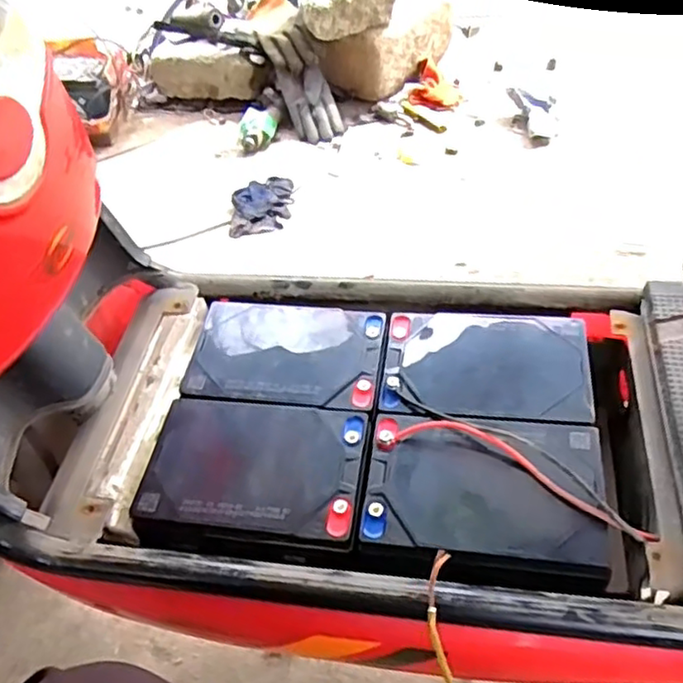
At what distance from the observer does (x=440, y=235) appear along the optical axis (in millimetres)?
1061

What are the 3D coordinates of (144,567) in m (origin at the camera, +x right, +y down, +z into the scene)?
(-0.120, 0.138, 0.396)

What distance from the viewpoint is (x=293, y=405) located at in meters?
0.463

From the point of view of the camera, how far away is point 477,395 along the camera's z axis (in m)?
0.454

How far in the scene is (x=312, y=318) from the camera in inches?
20.22

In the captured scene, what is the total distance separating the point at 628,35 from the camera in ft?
4.567

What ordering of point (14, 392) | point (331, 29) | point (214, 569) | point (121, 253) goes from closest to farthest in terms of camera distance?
point (214, 569), point (14, 392), point (121, 253), point (331, 29)

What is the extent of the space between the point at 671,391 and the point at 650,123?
36.13 inches

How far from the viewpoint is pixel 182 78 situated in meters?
1.304

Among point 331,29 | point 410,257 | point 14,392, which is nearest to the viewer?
point 14,392

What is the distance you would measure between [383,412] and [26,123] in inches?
10.98

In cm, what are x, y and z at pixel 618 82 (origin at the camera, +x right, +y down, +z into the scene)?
(54.2, -50.8, 127.3)

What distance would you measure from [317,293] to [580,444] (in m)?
0.234

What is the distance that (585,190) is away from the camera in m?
1.078

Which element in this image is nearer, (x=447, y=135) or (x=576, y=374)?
(x=576, y=374)

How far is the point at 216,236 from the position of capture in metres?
1.063

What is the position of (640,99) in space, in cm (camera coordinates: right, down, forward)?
(56.0, -45.3, 121.8)

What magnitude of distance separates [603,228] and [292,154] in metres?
0.567

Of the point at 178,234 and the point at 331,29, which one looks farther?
the point at 331,29

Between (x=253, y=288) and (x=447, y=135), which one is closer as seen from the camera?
(x=253, y=288)

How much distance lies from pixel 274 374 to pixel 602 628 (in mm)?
266

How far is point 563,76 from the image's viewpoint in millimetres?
1316

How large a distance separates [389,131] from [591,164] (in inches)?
14.66
